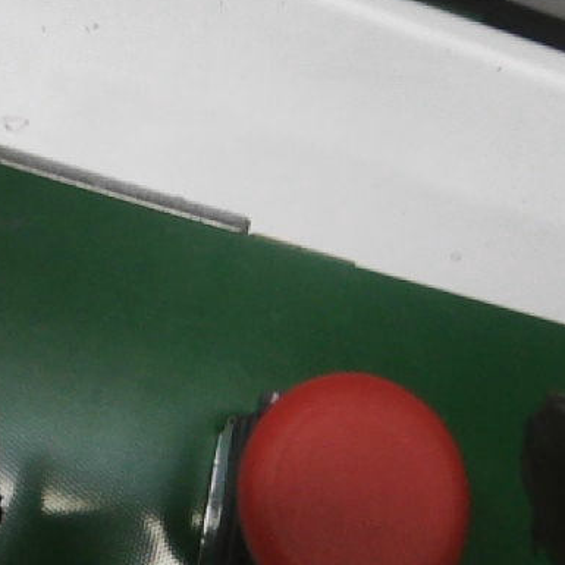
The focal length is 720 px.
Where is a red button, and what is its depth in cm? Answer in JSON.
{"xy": [354, 490], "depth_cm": 11.4}
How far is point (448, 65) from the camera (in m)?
0.322
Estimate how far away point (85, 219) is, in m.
0.193
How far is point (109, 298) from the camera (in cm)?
18.8
